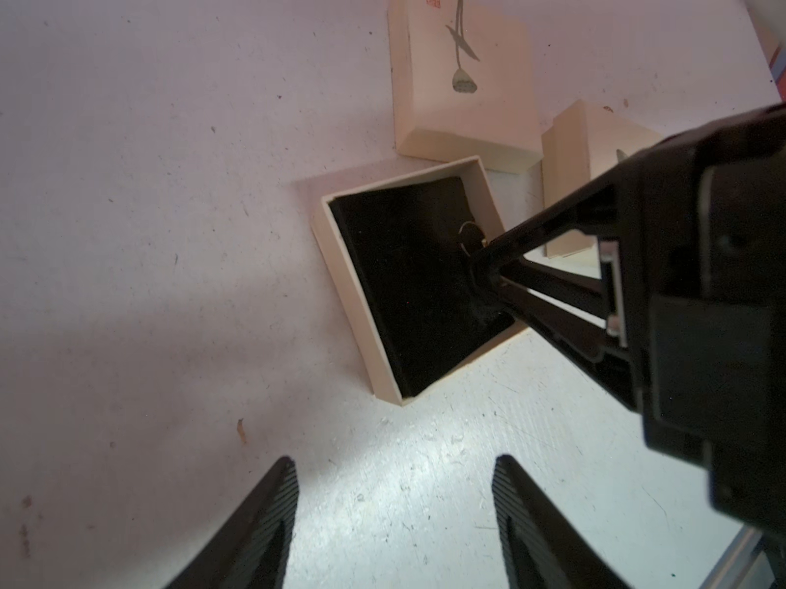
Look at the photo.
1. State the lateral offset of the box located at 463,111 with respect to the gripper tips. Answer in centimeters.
3.8 centimeters to the right
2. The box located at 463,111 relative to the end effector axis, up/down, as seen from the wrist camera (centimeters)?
8.8 centimeters up
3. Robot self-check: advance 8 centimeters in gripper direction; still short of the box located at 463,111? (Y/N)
Y
